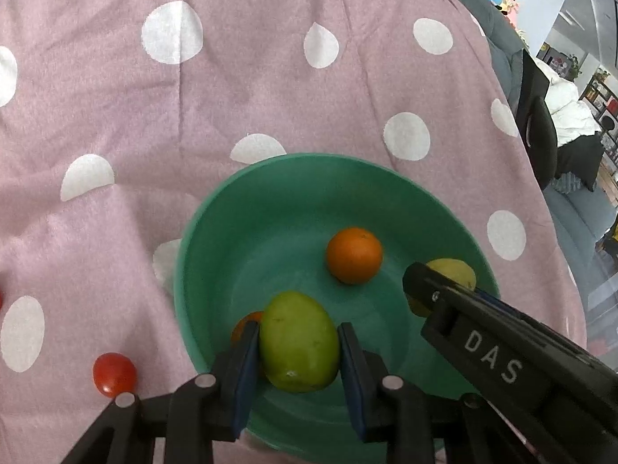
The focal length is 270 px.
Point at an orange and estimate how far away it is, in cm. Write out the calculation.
Pixel: (354, 252)
Endpoints: (334, 275), (374, 235)
Apparent size = √((374 − 334)² + (275 − 235)²) = 57 px
Actual size ≈ 4.4 cm
Depth = focal length × actual size ÷ apparent size = 270 × 4.4 ÷ 57 = 20.8 cm
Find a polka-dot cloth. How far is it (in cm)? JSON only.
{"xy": [104, 99], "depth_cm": 17.9}
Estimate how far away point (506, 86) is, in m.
0.499
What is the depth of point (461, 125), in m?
0.299
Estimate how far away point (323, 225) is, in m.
0.236
